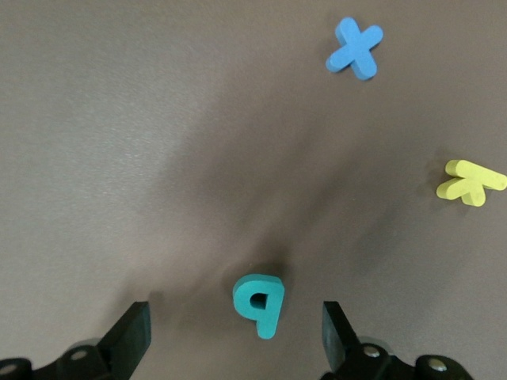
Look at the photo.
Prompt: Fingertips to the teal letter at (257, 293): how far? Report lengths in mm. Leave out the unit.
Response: 16

